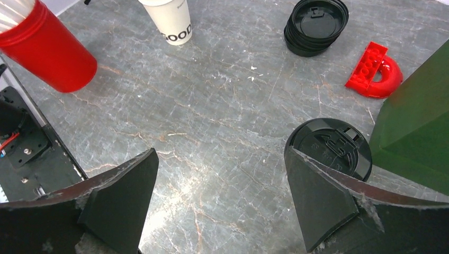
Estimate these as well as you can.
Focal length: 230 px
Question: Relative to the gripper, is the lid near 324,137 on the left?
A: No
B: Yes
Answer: A

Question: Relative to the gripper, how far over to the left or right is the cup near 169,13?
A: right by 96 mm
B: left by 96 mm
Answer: B

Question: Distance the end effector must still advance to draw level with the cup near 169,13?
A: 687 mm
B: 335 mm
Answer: B

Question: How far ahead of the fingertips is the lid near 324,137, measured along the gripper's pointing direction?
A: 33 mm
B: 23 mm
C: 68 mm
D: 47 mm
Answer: C

